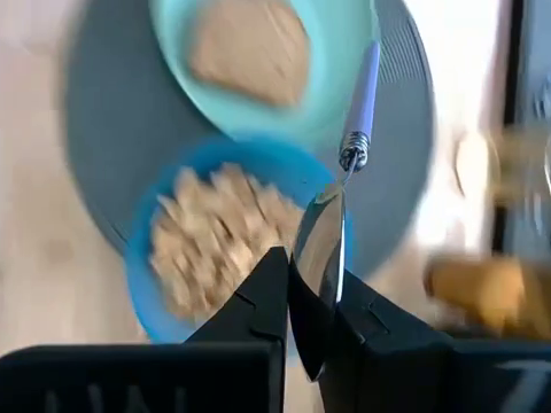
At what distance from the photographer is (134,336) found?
29.9 cm

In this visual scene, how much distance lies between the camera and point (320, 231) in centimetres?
9.0

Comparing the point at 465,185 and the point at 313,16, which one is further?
the point at 465,185

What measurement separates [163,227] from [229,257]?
0.056 metres

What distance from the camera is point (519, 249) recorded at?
1.675 ft

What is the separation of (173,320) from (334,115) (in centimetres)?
21.6

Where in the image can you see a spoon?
(344, 188)

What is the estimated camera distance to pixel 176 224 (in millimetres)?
285

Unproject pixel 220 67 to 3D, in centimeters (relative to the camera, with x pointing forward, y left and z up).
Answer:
(28.8, 4.2, 10.7)

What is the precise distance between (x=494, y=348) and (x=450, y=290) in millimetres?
428

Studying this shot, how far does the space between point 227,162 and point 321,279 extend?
210 mm

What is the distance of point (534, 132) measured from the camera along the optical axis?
0.401 metres

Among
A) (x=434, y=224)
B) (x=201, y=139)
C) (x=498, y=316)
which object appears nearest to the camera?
(x=201, y=139)

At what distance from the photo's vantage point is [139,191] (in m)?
0.289

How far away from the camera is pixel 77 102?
0.865 feet

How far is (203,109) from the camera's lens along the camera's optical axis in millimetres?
275

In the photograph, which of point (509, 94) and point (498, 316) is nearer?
point (498, 316)

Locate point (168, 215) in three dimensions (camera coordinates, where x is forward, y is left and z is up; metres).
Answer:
(0.278, 0.080, -0.006)
